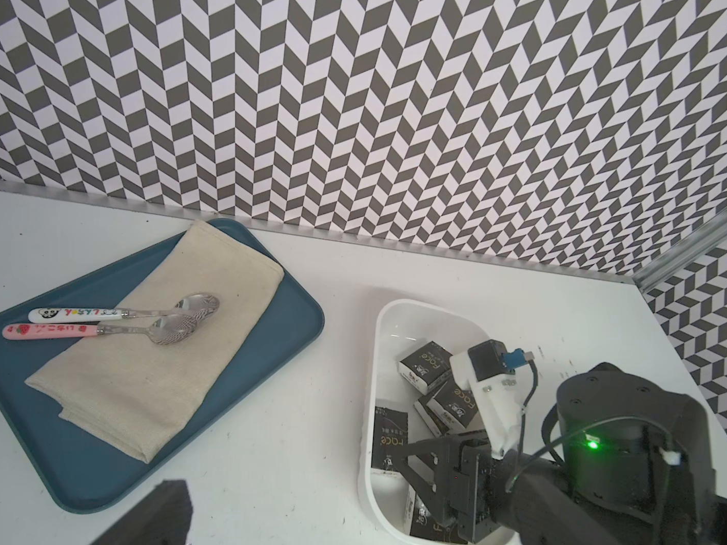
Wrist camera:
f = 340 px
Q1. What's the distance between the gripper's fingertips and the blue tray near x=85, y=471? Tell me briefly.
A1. 33.4 centimeters in a straight line.

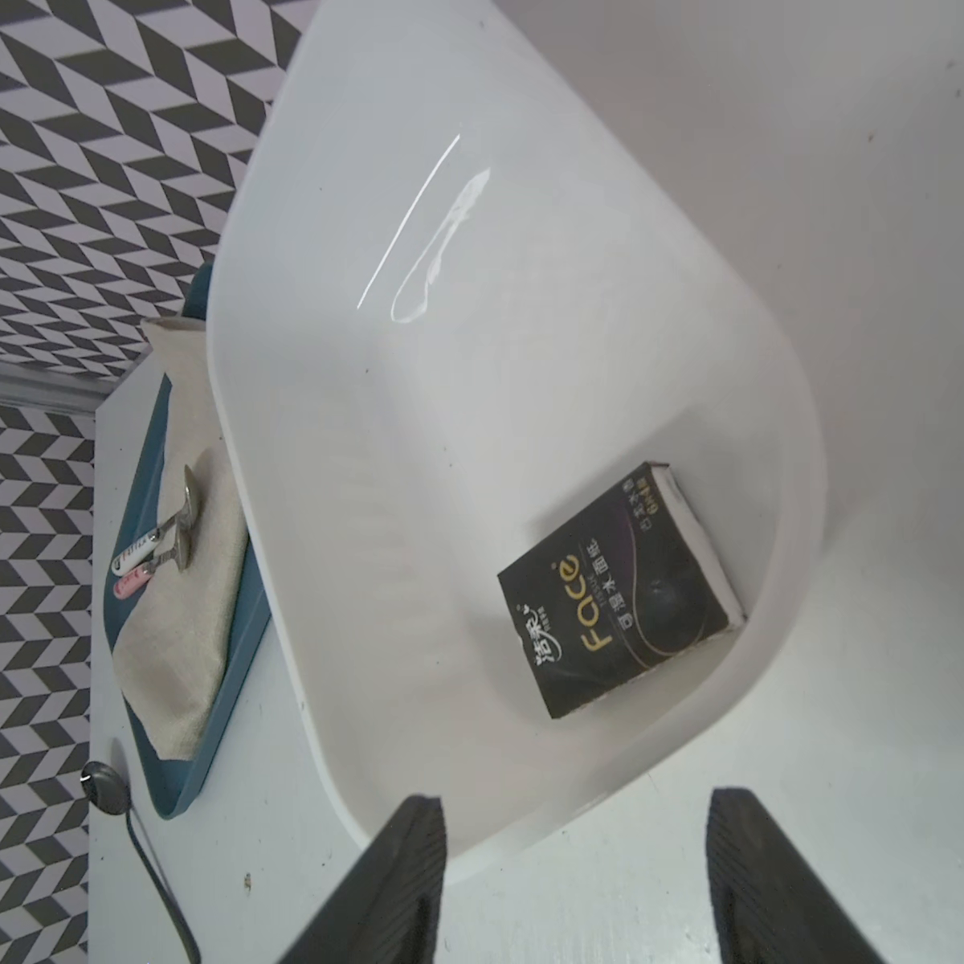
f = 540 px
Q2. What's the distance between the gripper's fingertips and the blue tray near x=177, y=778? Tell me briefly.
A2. 38.4 centimeters in a straight line.

